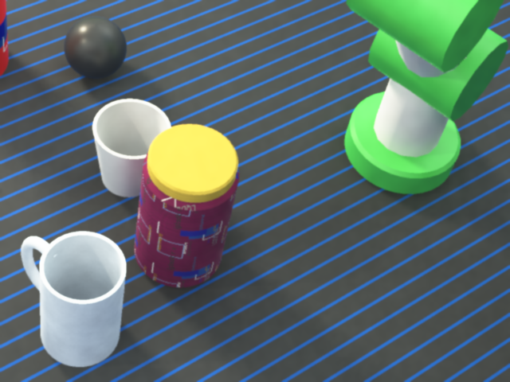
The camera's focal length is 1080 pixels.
In this image, the depth of point column 473, row 96 is roughly 105.8cm.
The distance of the cup at column 127, row 138 from the ball at column 95, row 47 is about 10.7cm.
The camera is separated from the cup at column 127, row 138 by 109.0cm.
Relative to the camera, point column 377, row 234 sits at a depth of 110.0cm.
In the real scene, the mug at column 78, row 278 and the jar at column 185, row 204 are separated by 13.0cm, point to point.
The segment joining point column 162, row 195 and point column 296, row 149 has a length of 26.6cm.
